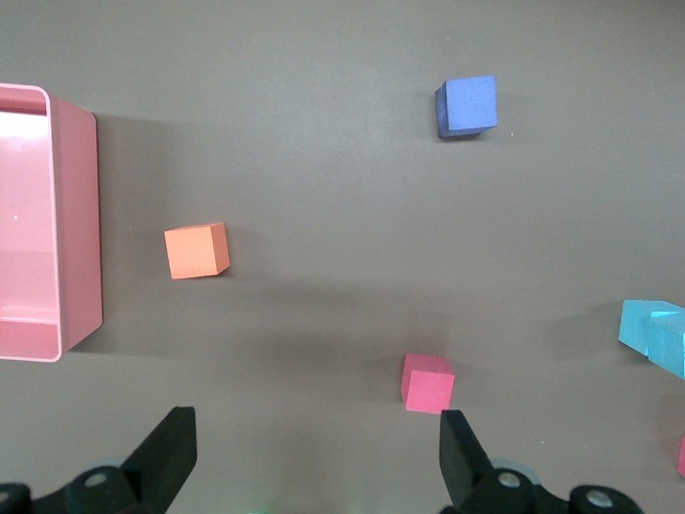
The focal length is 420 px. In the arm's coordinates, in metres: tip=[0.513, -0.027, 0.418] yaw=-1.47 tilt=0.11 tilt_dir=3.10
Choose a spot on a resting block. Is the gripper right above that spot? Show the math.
Resting block: at (465, 101)
Going straight down, the gripper lands at: (343, 247)
Offset right in the picture ≈ 0.150 m
Offset up in the picture ≈ 0.182 m
Picture right, in the arm's axes = (cos(yaw), sin(yaw)) = (cos(-1.47), sin(-1.47)) = (0.101, -0.995)
Picture up, in the arm's axes = (-sin(yaw), cos(yaw)) = (0.995, 0.101)
Move = offset right × picture right + offset up × picture up = 0.150 × (0.101, -0.995) + 0.182 × (0.995, 0.101) = (0.196, -0.131) m
Goal = tip + move = (0.513, -0.027) + (0.196, -0.131) = (0.709, -0.158) m
Distance to move = √(0.196² + (-0.131)²) = 0.236 m
Lined up (within 0.02 m)? 0.236 ≥ 0.02, so no
